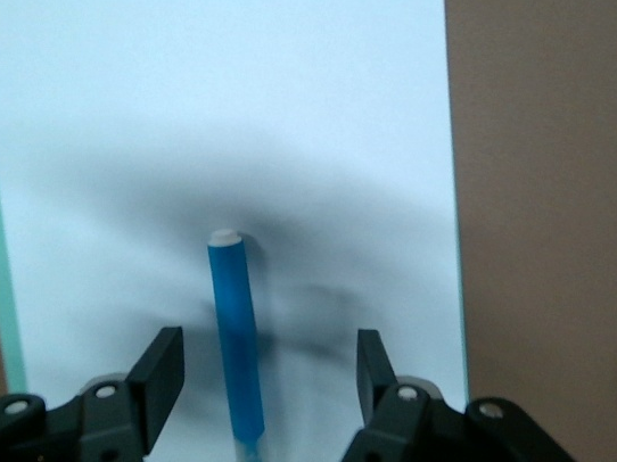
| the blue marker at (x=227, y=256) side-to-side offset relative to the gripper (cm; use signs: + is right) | -2.2 |
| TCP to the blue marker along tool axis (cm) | 3.4 |
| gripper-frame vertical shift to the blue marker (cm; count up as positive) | 2.7 |
